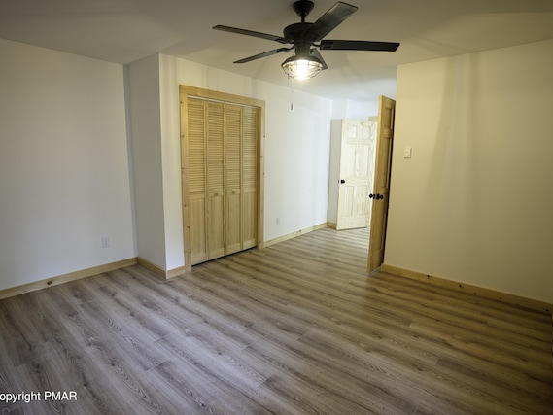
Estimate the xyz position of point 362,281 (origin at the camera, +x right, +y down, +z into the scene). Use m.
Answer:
(0.97, 0.84, 3.62)

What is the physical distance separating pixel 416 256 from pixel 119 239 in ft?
11.7

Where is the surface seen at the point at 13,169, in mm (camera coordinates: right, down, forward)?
(-2546, -367, 2918)

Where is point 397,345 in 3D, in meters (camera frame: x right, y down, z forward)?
(0.92, 1.05, 2.44)

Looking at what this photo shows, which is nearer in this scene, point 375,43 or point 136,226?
point 375,43

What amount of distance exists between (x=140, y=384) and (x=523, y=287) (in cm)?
348

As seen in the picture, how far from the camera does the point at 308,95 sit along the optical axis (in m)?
5.21

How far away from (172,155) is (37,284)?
76.6 inches

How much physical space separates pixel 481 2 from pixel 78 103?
3664 mm

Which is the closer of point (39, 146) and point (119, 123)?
point (39, 146)

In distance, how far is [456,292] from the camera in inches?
135

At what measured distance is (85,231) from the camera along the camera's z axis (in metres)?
3.48

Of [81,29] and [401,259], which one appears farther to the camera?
[401,259]

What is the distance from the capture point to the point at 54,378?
6.43 feet

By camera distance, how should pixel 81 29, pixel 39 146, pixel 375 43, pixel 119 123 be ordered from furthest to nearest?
1. pixel 119 123
2. pixel 39 146
3. pixel 81 29
4. pixel 375 43

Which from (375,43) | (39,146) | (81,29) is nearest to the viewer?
(375,43)

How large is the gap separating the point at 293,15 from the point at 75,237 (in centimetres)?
316

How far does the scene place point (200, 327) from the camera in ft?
8.54

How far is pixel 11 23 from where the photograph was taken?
2.41 meters

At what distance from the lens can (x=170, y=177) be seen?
345 cm

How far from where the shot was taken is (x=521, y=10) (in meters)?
2.22

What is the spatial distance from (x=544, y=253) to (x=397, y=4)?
8.55 feet

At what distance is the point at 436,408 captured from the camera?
185 centimetres
